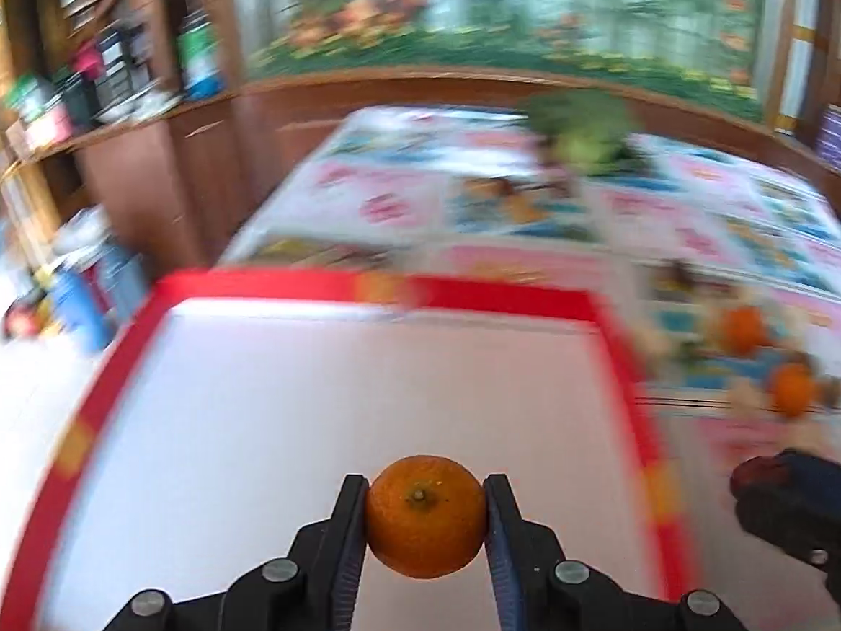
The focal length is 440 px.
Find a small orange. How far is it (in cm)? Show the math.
Position in the image: (425, 502)
Edge pixels: (366, 517), (486, 517)
Apparent size = 486 − 366 = 120 px
True size ≈ 3.0 cm
Depth = focal length × true size / apparent size = 440 × 3.0 / 120 = 11.0 cm
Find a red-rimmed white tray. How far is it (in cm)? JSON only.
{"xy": [220, 427], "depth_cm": 19.7}
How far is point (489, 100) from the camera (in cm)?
109.9
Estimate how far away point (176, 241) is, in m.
1.350
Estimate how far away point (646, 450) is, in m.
0.174
